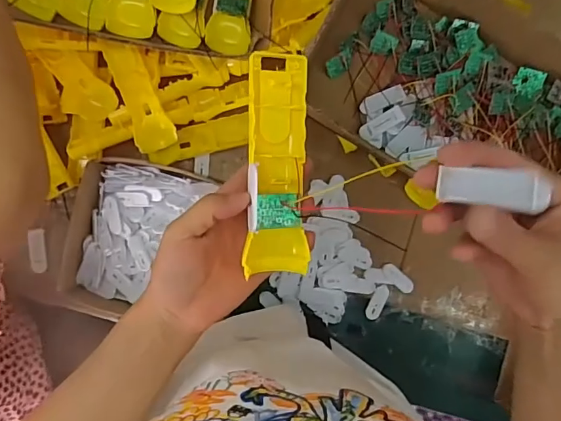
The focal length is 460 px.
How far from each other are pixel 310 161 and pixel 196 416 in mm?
431

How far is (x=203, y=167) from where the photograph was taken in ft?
2.048

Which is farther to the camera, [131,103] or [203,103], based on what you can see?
[203,103]

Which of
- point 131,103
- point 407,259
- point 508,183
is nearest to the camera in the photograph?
point 508,183

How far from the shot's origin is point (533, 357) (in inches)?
12.35

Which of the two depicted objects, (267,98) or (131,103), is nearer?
(267,98)

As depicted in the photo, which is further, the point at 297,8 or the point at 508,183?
the point at 297,8

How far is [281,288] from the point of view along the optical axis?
24.54 inches

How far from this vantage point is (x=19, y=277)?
0.603m

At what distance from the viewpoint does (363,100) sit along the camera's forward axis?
22.44 inches

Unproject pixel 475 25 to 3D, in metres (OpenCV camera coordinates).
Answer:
(0.237, -0.224, 0.559)

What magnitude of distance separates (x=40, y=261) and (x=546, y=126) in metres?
0.681

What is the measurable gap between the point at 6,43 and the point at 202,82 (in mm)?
249

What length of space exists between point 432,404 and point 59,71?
651 mm

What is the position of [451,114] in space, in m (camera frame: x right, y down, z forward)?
(0.214, -0.120, 0.574)

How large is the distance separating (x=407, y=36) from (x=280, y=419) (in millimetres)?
484

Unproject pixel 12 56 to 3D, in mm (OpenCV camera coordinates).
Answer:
(-220, -127, 379)

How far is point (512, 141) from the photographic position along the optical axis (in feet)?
1.897

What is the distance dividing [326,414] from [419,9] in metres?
0.510

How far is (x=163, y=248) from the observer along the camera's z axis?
0.327m

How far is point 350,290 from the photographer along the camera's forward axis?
24.59 inches

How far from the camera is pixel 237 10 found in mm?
523

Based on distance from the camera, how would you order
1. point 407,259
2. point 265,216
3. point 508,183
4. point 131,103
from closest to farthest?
point 508,183 < point 265,216 < point 131,103 < point 407,259
